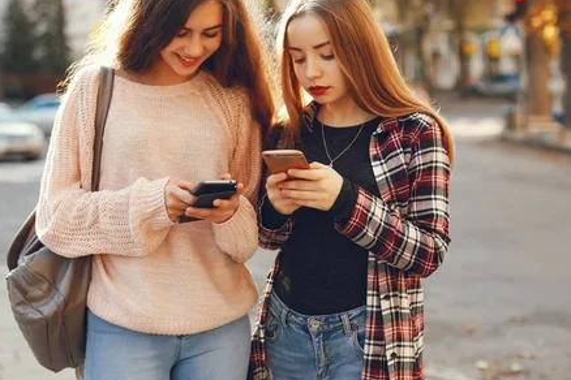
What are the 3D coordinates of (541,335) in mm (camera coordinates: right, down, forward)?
(1802, 1022, 6718)

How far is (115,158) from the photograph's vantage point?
8.59 ft

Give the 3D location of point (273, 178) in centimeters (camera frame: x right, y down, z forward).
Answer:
(-3, -3, 241)

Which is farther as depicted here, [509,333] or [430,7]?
[430,7]

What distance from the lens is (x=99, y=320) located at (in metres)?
2.62

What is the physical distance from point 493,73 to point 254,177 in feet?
195

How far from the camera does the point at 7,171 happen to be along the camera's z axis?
19.2 metres

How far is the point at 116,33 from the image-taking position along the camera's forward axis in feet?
8.91

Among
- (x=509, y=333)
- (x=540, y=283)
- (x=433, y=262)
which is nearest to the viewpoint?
(x=433, y=262)

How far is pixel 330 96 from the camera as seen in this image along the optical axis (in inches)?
104

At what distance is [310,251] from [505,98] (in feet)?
162

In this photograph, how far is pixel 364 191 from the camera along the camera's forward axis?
2462 mm

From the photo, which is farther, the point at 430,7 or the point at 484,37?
the point at 484,37

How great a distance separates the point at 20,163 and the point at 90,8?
2791 centimetres

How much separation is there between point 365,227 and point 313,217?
268 mm

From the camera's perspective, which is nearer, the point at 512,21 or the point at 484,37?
the point at 512,21

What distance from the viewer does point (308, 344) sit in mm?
2666

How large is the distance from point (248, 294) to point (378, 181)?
1.72 ft

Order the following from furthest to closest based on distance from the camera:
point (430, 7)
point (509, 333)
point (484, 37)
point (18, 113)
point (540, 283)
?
point (484, 37) → point (430, 7) → point (18, 113) → point (540, 283) → point (509, 333)

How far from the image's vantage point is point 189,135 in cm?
266

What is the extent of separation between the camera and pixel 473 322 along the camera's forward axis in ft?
23.3

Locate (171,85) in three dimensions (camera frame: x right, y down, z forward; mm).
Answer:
(-329, -303, 2721)

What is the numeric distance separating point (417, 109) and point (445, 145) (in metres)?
0.13
